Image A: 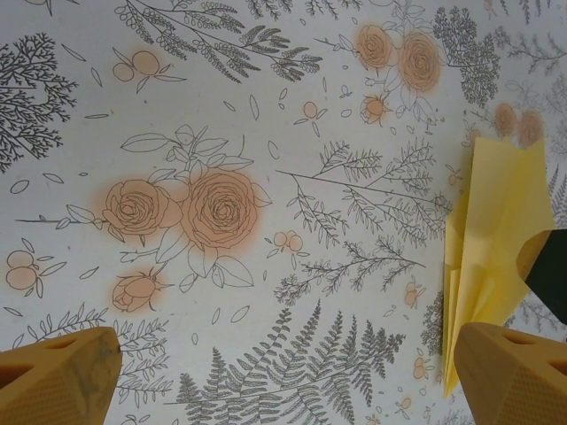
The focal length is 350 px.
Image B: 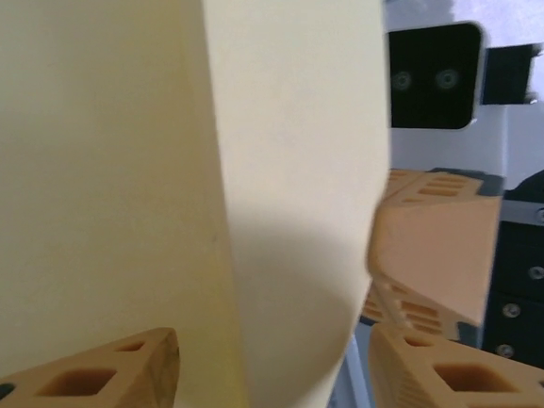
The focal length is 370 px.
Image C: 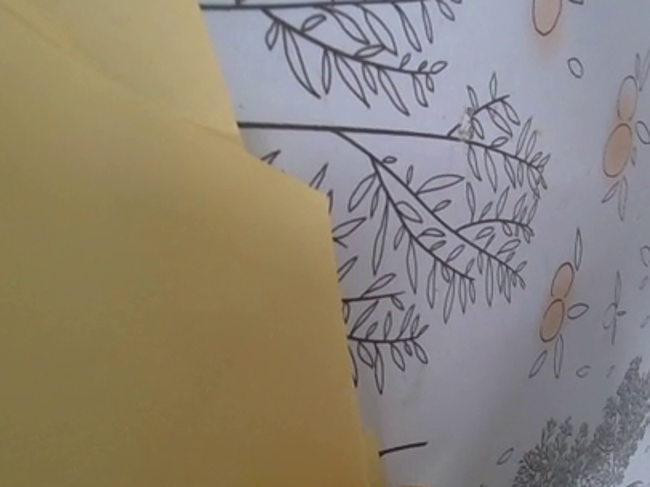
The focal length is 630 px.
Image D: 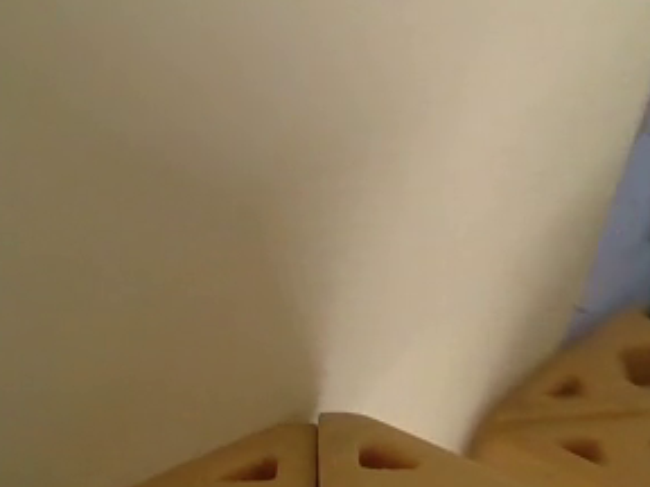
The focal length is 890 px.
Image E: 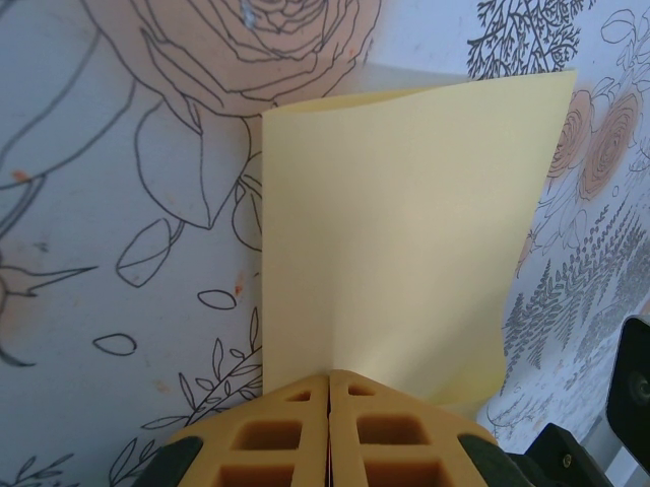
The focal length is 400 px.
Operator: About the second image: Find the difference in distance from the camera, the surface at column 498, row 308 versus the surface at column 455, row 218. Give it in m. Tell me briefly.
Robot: by 0.049 meters
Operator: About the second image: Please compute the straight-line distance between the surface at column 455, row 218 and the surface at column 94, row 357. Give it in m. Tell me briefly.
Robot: The distance is about 0.088 meters.
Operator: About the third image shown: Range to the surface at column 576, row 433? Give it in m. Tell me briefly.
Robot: The surface at column 576, row 433 sits about 0.148 meters away.
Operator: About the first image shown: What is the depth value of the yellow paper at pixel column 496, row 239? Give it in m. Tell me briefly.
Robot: Maybe 0.273 meters.
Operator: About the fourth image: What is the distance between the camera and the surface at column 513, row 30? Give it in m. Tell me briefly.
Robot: It's roughly 0.092 meters from the lens.
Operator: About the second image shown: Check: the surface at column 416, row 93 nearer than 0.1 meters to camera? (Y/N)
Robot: N
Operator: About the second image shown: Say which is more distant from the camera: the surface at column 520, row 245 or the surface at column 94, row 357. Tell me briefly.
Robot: Probably the surface at column 520, row 245.
